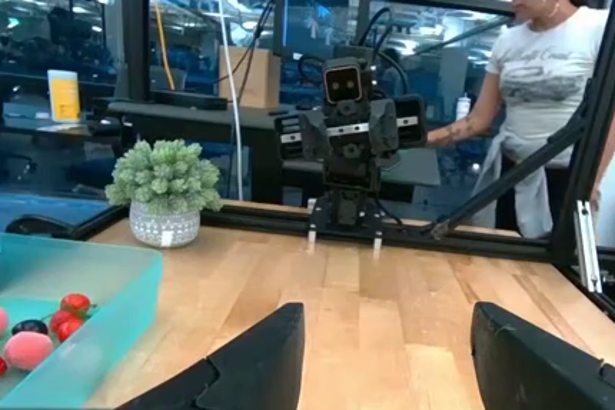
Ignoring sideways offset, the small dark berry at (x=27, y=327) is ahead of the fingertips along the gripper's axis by twenty-four centimetres.
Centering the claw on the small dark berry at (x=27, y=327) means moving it twenty-eight centimetres left and fourteen centimetres down.
